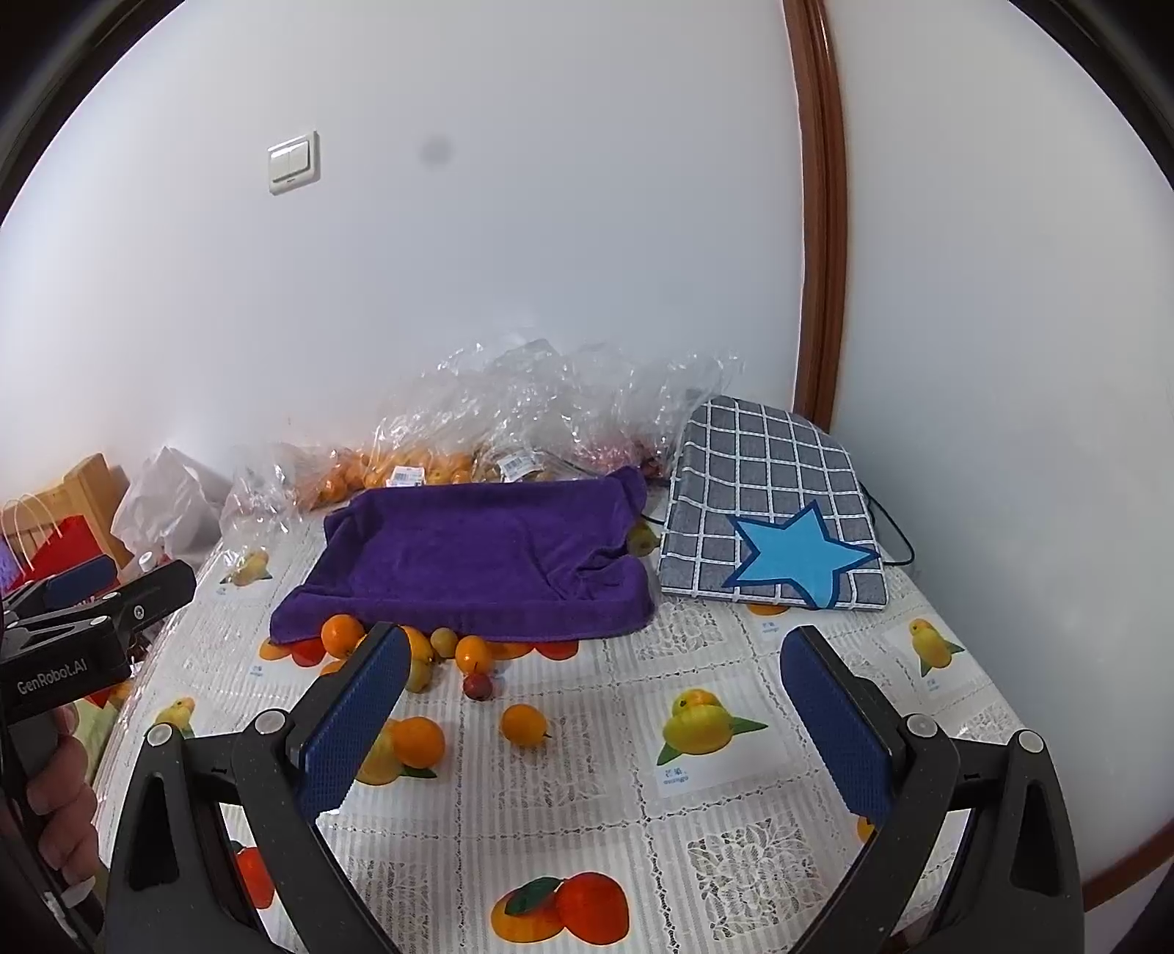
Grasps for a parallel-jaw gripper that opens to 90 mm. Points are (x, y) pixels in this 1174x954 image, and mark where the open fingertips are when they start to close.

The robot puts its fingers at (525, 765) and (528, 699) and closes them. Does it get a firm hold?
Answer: Yes

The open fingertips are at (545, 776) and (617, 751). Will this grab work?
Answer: No

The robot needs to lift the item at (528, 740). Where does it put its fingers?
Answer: [[492, 740], [560, 720]]

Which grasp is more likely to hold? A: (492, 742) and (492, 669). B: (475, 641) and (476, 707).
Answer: B

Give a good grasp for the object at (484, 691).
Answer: [[446, 674], [505, 670]]

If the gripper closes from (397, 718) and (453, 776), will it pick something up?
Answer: Yes

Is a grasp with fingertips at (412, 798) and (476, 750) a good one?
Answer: No

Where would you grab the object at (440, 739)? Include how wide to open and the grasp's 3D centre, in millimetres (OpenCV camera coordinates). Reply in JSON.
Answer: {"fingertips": [[390, 769], [454, 726]], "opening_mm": 62, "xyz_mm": [-128, 184, 281]}

